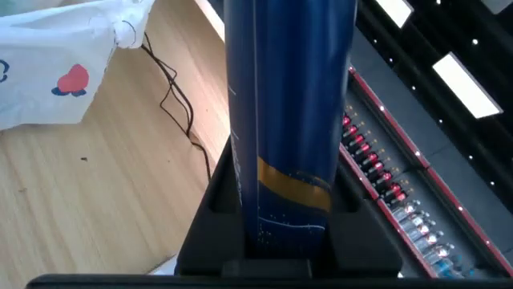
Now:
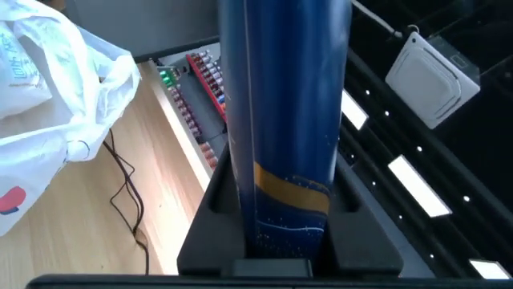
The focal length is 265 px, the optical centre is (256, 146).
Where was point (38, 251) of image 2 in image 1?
[111, 141]
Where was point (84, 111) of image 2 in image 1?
out of view
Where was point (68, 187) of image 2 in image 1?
[119, 88]
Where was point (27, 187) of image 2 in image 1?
[88, 67]
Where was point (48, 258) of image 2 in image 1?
[121, 148]
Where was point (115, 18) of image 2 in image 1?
out of view
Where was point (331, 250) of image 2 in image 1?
on the gripper
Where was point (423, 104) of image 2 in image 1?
out of view
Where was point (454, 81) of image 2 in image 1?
out of view
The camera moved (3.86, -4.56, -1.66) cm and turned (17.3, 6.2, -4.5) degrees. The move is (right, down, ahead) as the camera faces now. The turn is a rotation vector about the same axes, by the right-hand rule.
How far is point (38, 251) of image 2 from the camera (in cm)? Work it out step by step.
In image 1: (111, 141)
Lens distortion: small
Corrected for the turn = (111, 141) rotated by (-17.3, -6.2, 4.5) degrees = (63, 212)
Disparity in y = 212 - 251 = -39 px
Pixels from centre = 212 - 146 = 66 px
Depth = (focal length * move down - pixels from centre * move ahead) / disparity = (265 * (-4.56) - 66 * (-1.66)) / (-39) = (-1208.4 - (-109.56)) / (-39) = -1098.84 / (-39) = 28.2 cm
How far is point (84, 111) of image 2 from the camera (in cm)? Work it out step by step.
In image 1: out of view, so can't triangulate
Depth by eye: about 32.5 cm
